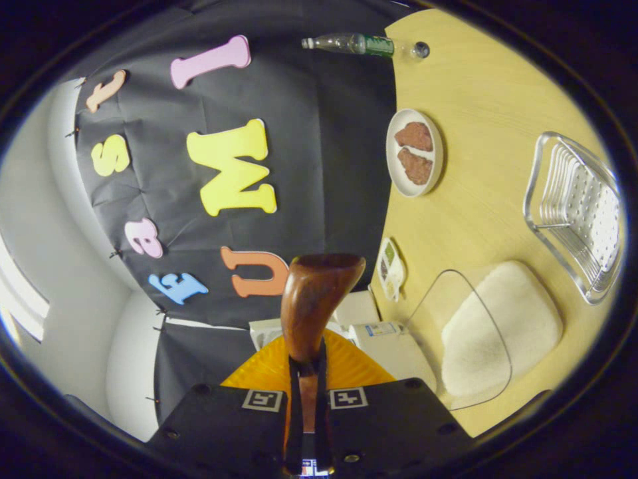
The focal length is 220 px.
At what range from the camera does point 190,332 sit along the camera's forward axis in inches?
37.36

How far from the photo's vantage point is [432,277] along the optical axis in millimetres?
384

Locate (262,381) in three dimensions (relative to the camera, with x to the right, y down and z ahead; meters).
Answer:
(-0.025, 0.075, 0.075)

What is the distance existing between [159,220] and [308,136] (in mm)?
706

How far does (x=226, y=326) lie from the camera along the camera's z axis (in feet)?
3.075

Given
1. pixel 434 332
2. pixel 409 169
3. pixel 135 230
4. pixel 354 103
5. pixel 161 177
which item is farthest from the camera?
pixel 135 230

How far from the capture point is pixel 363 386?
0.065 metres

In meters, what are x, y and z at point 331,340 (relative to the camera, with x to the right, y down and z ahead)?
(0.009, 0.071, 0.118)

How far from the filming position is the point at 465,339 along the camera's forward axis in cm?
24.3

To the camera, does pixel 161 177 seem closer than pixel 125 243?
Yes

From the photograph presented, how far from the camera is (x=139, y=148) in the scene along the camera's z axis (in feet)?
1.639

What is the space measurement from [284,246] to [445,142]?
650 mm

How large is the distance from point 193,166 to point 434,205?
2.358 feet

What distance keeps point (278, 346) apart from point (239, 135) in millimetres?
628

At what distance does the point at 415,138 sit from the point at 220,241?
2.495 ft

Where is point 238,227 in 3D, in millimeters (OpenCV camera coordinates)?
(-295, -49, 738)

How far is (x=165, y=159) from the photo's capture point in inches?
21.81

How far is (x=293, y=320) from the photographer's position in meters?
0.090

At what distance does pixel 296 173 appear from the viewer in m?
0.611

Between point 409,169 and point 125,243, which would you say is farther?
point 125,243

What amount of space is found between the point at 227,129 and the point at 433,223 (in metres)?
0.611

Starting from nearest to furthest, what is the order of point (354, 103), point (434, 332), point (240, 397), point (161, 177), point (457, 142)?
1. point (240, 397)
2. point (457, 142)
3. point (434, 332)
4. point (354, 103)
5. point (161, 177)

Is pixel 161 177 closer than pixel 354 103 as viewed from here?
No
